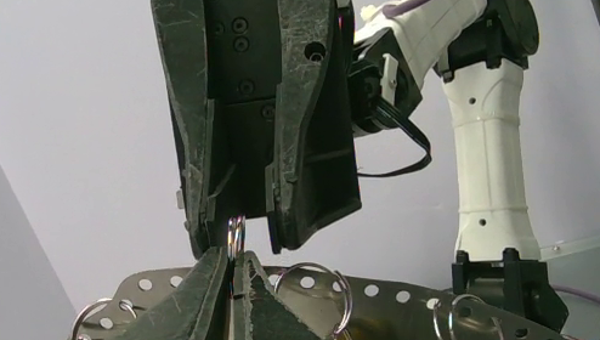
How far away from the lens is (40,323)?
0.93 metres

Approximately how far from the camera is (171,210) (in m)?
0.91

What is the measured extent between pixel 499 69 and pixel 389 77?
219 mm

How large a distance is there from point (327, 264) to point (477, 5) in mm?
510

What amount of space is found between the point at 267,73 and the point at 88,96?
2.483 feet

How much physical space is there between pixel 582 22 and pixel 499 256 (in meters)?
0.41

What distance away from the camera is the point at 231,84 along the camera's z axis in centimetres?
22.3

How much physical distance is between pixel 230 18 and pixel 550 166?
26.83 inches

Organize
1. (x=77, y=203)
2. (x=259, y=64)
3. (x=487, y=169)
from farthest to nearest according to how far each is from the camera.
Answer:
(x=77, y=203), (x=487, y=169), (x=259, y=64)

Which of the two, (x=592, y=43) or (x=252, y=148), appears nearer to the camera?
(x=252, y=148)

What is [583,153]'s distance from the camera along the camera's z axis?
76.9 centimetres

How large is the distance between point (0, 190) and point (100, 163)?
0.680ft

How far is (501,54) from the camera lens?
0.51 m

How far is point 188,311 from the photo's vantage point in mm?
94

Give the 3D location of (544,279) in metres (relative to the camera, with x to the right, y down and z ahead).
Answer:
(0.224, 0.102, 0.499)

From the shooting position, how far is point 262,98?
0.733 ft

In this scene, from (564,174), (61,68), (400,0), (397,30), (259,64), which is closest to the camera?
(259,64)

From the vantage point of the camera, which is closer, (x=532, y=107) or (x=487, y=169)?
(x=487, y=169)

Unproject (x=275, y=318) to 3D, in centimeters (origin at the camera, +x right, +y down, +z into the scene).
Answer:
(-0.5, 2.6, 9.2)

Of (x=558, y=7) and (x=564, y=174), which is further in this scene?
(x=564, y=174)

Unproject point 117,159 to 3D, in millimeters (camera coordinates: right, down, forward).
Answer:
(-324, -18, 907)

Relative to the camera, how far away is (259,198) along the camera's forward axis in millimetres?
226

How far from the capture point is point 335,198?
0.21 meters
